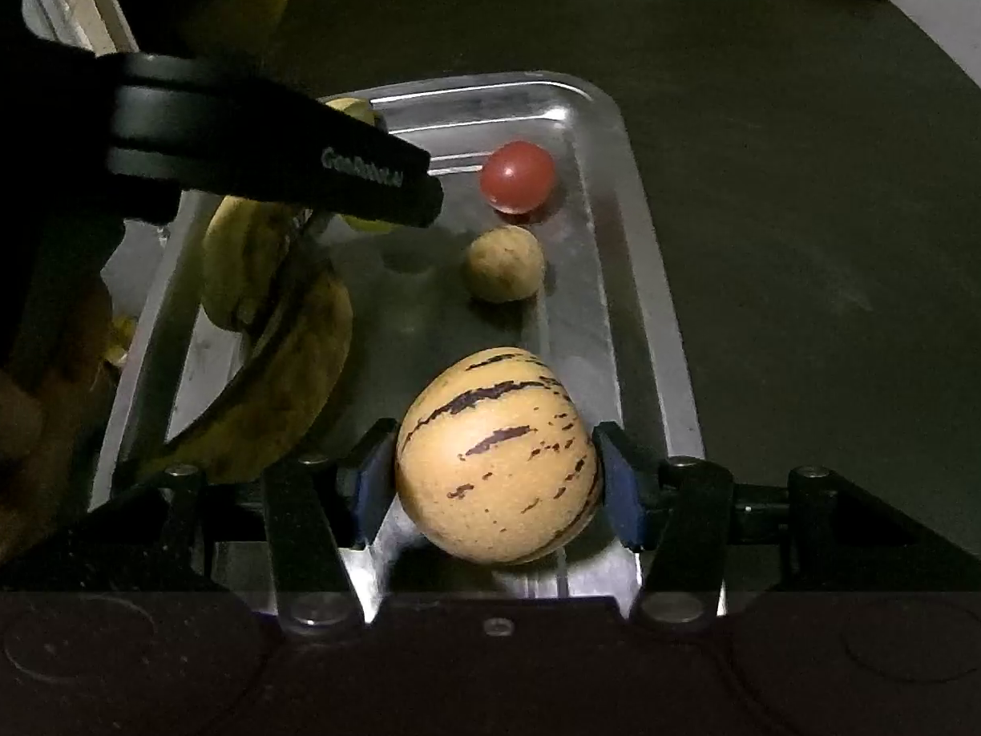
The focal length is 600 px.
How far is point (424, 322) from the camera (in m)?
0.226
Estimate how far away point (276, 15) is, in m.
1.475
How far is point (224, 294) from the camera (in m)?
0.203
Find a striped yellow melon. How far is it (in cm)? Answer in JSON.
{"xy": [498, 457], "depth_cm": 11.6}
